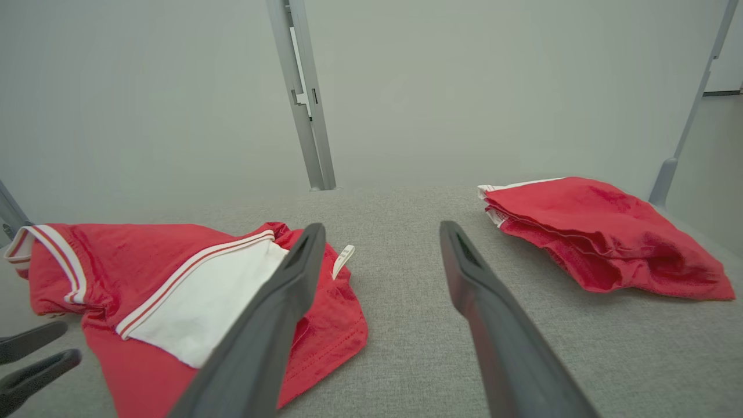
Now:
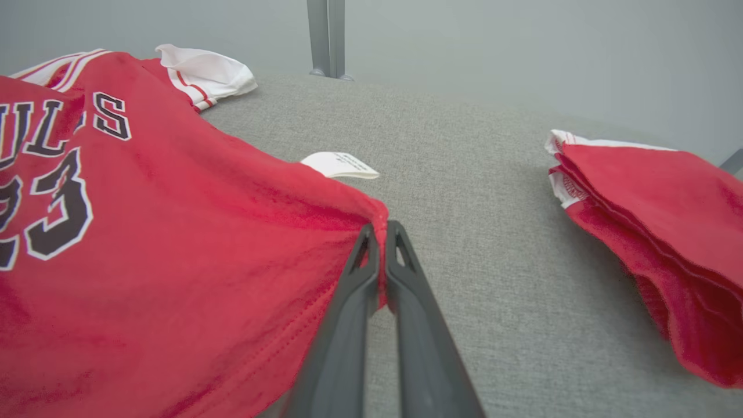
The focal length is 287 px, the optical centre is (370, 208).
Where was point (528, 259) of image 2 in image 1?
[486, 263]
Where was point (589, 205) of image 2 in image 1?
[511, 221]
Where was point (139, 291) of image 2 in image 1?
hidden
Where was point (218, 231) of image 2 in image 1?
hidden
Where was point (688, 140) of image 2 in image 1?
[618, 169]
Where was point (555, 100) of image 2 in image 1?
[501, 167]
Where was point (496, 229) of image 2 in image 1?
hidden
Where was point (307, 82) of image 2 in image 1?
[317, 194]
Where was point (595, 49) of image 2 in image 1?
[514, 127]
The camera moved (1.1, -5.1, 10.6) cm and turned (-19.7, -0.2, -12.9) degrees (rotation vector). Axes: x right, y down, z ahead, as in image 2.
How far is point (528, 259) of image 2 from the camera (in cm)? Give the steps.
Match in image 1: (486, 263)
Lens distortion: small
Corrected for the turn = (486, 263) rotated by (19.7, 0.2, 12.9) degrees = (481, 188)
Parallax in y = 188 - 259 = -71 px
Pixels from centre = 188 - 208 = -20 px
Depth = (focal length * move down - pixels from centre * move ahead) / parallax = (287 * (-5.1) - (-20) * 10.6) / (-71) = (-1463.7 - (-212)) / (-71) = -1251.7 / (-71) = 17.6 cm
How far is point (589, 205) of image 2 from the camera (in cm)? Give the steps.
Match in image 1: (511, 221)
Lens distortion: small
Corrected for the turn = (511, 221) rotated by (19.7, 0.2, 12.9) degrees = (520, 154)
Parallax in x = 520 - 589 = -69 px
Pixels from centre = 520 - 370 = 150 px
Depth = (focal length * move right - pixels from centre * move ahead) / parallax = (287 * 1.1 - 150 * 10.6) / (-69) = (315.7 - 1590) / (-69) = -1274.3 / (-69) = 18.5 cm
